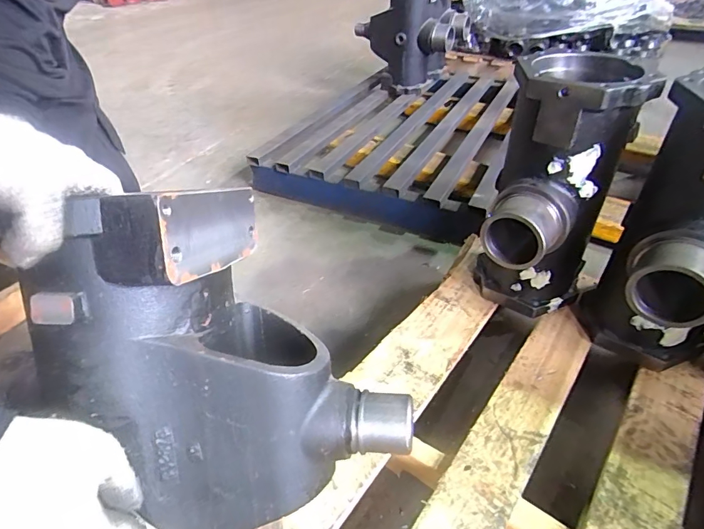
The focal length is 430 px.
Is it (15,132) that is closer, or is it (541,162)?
(15,132)

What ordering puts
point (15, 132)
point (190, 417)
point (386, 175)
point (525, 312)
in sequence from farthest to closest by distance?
point (386, 175), point (525, 312), point (190, 417), point (15, 132)

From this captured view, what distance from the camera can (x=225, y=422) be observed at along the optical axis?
1.141ft

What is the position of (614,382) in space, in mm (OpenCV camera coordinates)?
(464, 208, 761)

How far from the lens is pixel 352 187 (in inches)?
50.37

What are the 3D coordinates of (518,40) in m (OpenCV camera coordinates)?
(0.896, -1.206, 2.321)

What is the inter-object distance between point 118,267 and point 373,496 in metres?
0.570

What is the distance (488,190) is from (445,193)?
12.1 cm

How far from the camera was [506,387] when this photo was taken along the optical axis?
694 millimetres

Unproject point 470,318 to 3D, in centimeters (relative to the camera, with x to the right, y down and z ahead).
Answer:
(22.5, 10.2, 81.7)

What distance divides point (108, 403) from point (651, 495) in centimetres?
63.1

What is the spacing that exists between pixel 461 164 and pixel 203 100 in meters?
1.362

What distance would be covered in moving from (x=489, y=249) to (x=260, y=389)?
472 mm

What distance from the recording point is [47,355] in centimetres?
34.3

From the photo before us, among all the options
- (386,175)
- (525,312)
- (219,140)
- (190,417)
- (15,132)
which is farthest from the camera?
(219,140)

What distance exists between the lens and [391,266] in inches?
45.65

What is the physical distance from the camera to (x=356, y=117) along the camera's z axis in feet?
5.634

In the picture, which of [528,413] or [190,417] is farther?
[528,413]

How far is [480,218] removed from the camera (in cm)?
111.3

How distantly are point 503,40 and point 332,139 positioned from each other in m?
1.404

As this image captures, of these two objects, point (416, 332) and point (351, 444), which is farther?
point (416, 332)

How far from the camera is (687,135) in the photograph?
1.926 ft

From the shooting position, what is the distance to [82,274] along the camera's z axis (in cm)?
31.2
